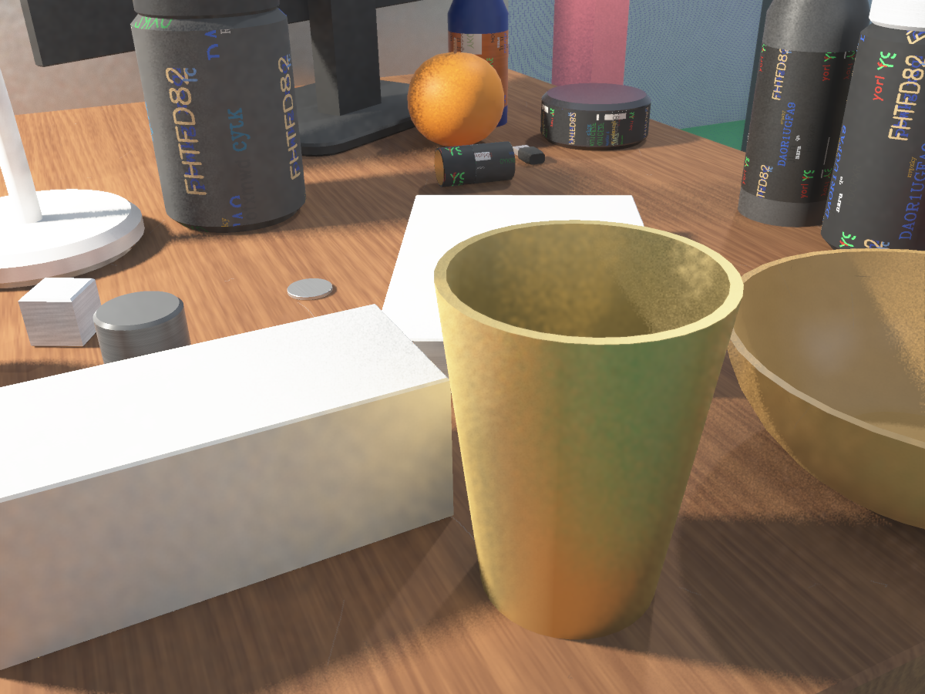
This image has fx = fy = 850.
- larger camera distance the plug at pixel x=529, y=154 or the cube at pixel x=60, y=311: plug
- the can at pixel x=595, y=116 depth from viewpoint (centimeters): 63.0
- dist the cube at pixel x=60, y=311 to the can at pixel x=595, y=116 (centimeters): 40.9
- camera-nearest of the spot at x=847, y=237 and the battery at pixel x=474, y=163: spot at x=847, y=237
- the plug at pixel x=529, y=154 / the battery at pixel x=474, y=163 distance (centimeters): 6.7
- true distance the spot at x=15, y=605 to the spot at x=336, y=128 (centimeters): 52.1
